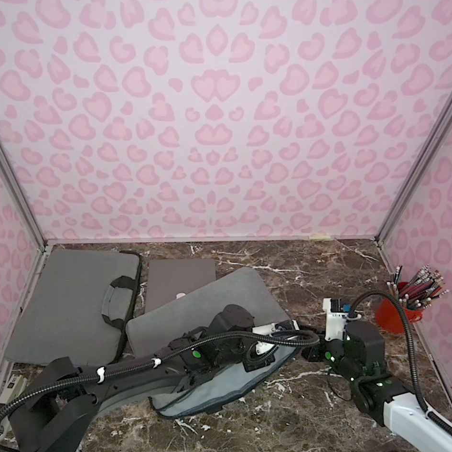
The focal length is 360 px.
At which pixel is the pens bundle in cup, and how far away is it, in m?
(415, 292), 0.922 m
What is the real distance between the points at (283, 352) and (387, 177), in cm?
65.6
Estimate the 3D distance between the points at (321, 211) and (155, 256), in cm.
57.4
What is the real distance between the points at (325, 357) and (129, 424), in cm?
47.9
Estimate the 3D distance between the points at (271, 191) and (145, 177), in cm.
39.7
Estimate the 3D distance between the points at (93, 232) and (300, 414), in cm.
86.6
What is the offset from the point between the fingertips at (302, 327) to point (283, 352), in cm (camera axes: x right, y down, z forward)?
-5.1, 5.6, -2.0
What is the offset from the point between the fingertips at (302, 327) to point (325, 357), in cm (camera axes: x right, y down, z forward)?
1.3, 4.4, -11.4
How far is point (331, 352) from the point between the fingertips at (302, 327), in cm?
13.1
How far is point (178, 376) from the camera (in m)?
0.566
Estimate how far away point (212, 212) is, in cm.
118.8
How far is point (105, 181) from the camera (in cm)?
109.0
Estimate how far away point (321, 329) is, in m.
0.787
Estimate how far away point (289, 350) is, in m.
0.841
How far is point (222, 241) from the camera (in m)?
1.245
